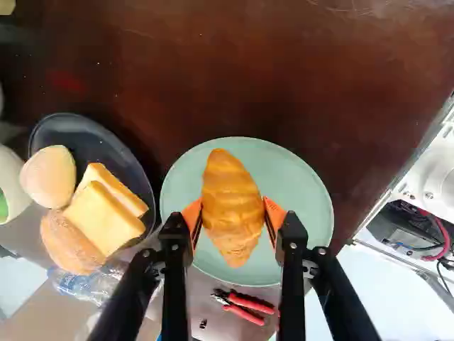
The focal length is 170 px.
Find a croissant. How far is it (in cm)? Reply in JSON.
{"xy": [232, 206], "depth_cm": 15.2}
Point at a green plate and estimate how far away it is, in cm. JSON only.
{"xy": [301, 188], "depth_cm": 22.0}
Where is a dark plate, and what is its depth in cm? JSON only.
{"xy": [131, 160], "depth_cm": 25.4}
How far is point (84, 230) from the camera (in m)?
0.282
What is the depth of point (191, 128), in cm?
23.0
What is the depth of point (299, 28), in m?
0.170
